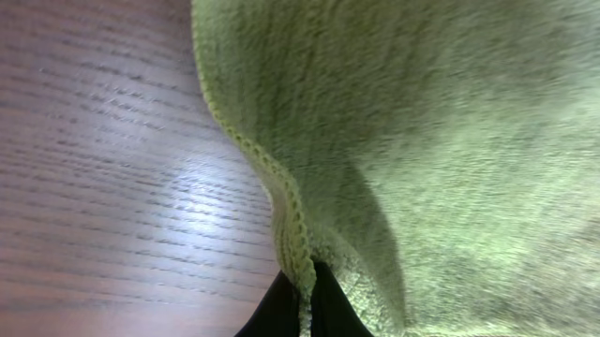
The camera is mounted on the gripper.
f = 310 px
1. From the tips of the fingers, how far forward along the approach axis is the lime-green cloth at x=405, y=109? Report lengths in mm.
Around 27 millimeters
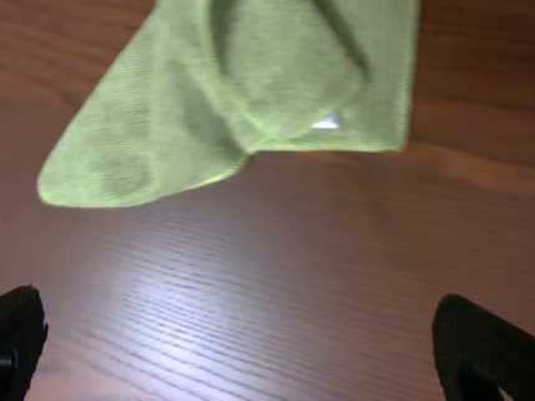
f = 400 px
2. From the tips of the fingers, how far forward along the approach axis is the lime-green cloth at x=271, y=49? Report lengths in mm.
Around 158 millimeters
